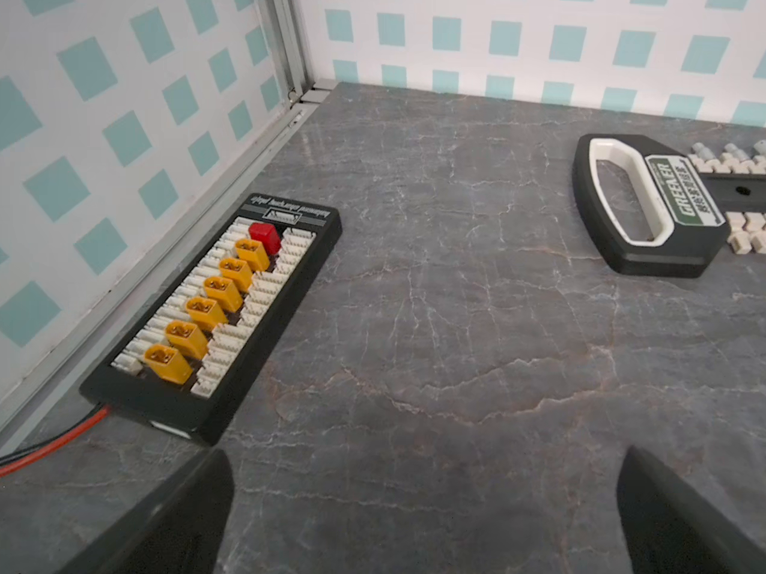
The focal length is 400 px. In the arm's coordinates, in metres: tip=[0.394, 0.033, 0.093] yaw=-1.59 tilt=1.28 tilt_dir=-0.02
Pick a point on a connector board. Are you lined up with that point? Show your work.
Connector board: pixel (217, 309)
Where the gripper would land if it went straight down: (421, 561)
Error right in the image: about -0.105 m
Error up in the image: about 0.097 m
Image right, in the arm's axes = (cos(yaw), sin(yaw)) = (cos(-1.59), sin(-1.59)) = (-0.019, -1.000)
Image up, in the arm's axes = (-sin(yaw), cos(yaw)) = (1.000, -0.019)
Move = error right * image right + error up * image up = -0.105 * (-0.019, -1.000) + 0.097 * (1.000, -0.019) = (0.099, 0.103) m
New position = tip + move = (0.394, 0.033) + (0.099, 0.103) = (0.493, 0.136) m
Distance to move = sqrt(0.099^2 + 0.103^2) = 0.143 m
Lined up (within 0.02 m)? 0.143 >= 0.02, so no
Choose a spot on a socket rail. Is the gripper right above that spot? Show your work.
Socket rail: pixel (712, 216)
Where the gripper would land if it went straight down: (421, 561)
Error right in the image: about 0.185 m
Error up in the image: about 0.163 m
Image right, in the arm's axes = (cos(yaw), sin(yaw)) = (cos(-1.59), sin(-1.59)) = (-0.019, -1.000)
Image up, in the arm's axes = (-sin(yaw), cos(yaw)) = (1.000, -0.019)
Move = error right * image right + error up * image up = 0.185 * (-0.019, -1.000) + 0.163 * (1.000, -0.019) = (0.159, -0.188) m
New position = tip + move = (0.394, 0.033) + (0.159, -0.188) = (0.553, -0.155) m
Distance to move = sqrt(0.159^2 + (-0.188)^2) = 0.246 m
Lined up (within 0.02 m)? 0.246 >= 0.02, so no
